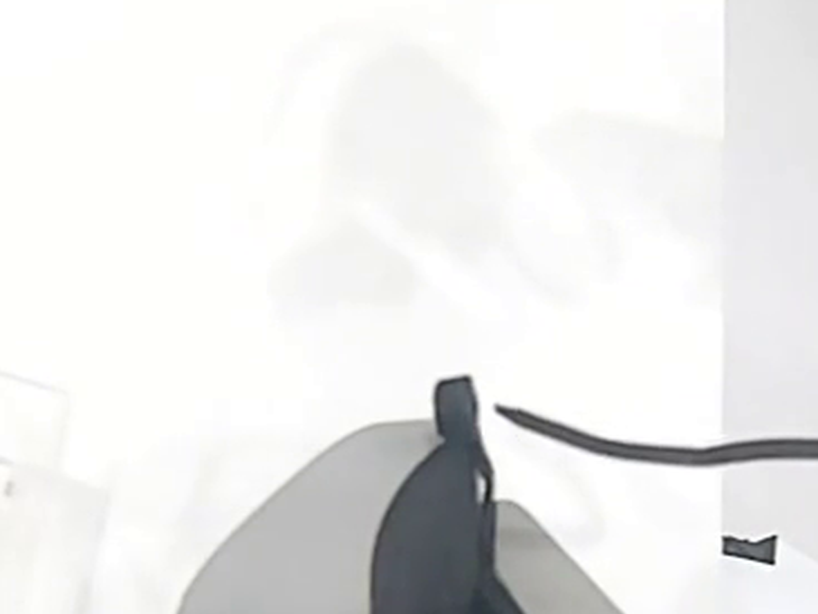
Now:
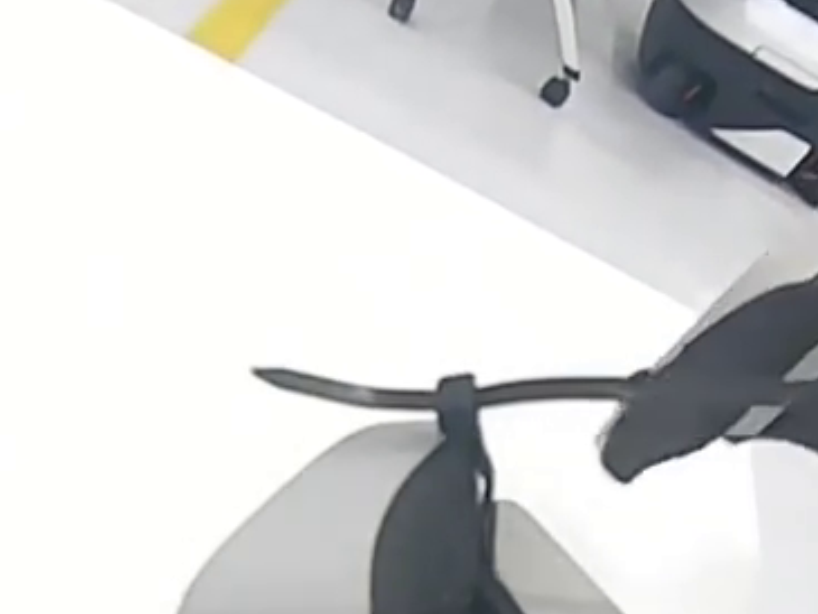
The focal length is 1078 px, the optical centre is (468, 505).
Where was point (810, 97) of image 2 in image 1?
out of view
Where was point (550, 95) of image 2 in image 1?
out of view
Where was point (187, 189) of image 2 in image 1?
out of view
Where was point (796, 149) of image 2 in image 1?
out of view
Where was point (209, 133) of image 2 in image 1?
out of view
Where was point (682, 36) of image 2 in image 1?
out of view
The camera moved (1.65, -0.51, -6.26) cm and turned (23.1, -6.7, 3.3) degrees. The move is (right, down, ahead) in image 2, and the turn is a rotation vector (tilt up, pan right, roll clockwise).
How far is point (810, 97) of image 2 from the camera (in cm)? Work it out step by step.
Same point in image 1: out of view, so can't triangulate
Depth: about 235.2 cm
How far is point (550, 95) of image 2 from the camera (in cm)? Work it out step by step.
Same point in image 1: out of view, so can't triangulate
Depth: about 233.0 cm
